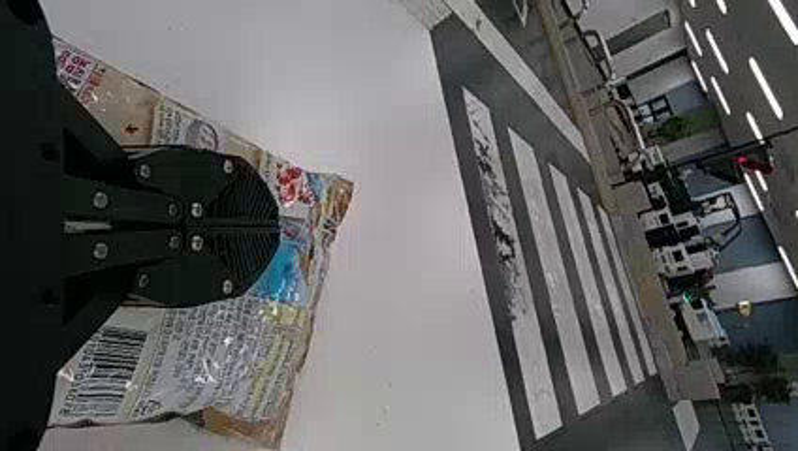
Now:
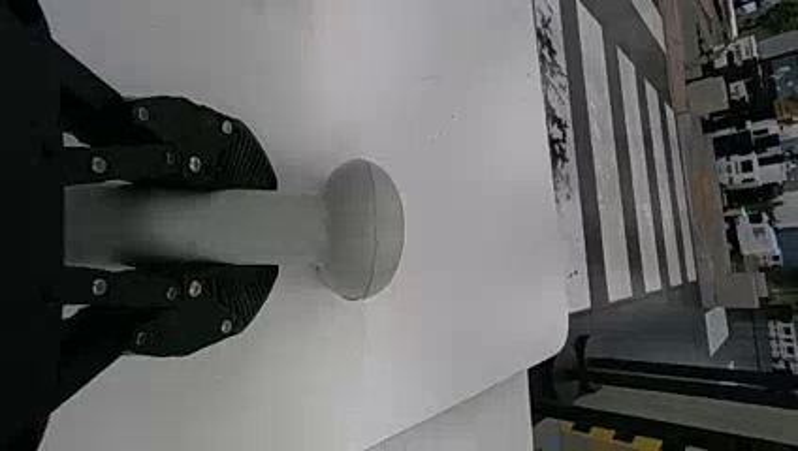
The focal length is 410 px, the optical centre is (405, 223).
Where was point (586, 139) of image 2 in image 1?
[533, 252]
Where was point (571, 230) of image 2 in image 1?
[531, 344]
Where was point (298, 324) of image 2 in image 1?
out of view
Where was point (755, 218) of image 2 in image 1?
[696, 304]
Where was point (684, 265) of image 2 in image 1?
[643, 359]
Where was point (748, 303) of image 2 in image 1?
[709, 394]
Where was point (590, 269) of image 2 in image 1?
[554, 382]
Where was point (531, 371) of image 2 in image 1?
out of view
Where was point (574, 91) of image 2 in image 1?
[517, 207]
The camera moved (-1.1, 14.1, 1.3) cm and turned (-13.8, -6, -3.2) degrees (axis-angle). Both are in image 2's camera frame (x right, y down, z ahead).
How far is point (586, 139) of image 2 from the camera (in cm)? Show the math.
Same point in image 1: (533, 252)
Lens distortion: small
Corrected for the turn = (533, 252) rotated by (13.8, 6, 3.2) degrees = (585, 160)
Shift in y = 160 − 139 = 21 px
Pixels from centre = 160 − 223 = -63 px
Depth = (focal length × move down − pixels from centre × move ahead) / shift = (410 × 14.1 − (-63) × 1.3) / 21 = (5781 − (-81.9)) / 21 = 5862.9 / 21 = 279.2 cm
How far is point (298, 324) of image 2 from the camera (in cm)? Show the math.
Same point in image 1: out of view, so can't triangulate
Depth ≈ 22.8 cm
